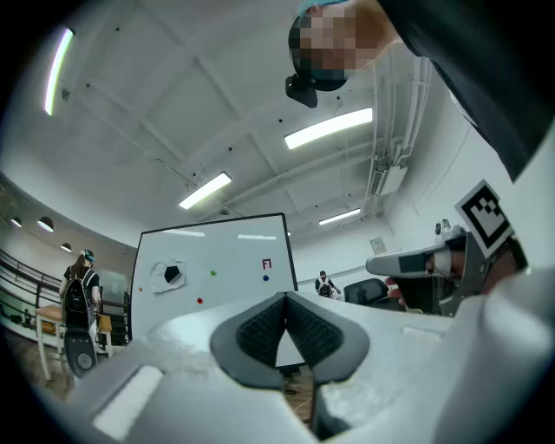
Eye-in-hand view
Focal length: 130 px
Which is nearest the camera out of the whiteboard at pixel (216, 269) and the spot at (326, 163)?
whiteboard at pixel (216, 269)

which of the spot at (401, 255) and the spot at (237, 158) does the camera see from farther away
spot at (237, 158)

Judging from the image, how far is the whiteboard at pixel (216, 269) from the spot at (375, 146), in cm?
262

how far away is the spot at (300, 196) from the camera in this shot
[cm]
340

